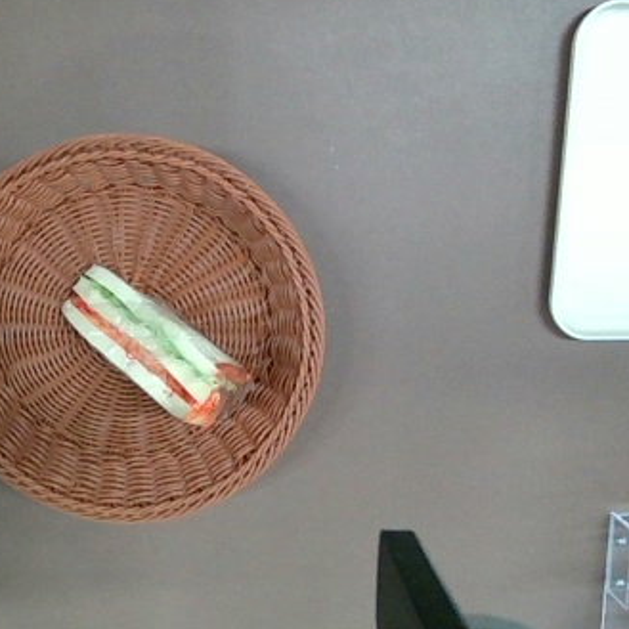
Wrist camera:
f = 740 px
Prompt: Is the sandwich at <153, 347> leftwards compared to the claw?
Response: Yes.

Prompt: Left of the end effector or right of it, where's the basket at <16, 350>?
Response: Left, as far as I can tell.

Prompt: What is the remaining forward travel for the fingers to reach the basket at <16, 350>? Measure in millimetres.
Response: About 420 millimetres, forward only.

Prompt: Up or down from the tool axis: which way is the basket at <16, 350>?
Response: To aim directly at the basket at <16, 350>, the end effector must shift, in its own frame, down.

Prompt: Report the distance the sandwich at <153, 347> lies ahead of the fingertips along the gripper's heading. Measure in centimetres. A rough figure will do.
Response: Still 34 centimetres.

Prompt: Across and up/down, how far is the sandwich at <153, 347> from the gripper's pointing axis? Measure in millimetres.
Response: Go 32 millimetres to the left and 35 millimetres down.

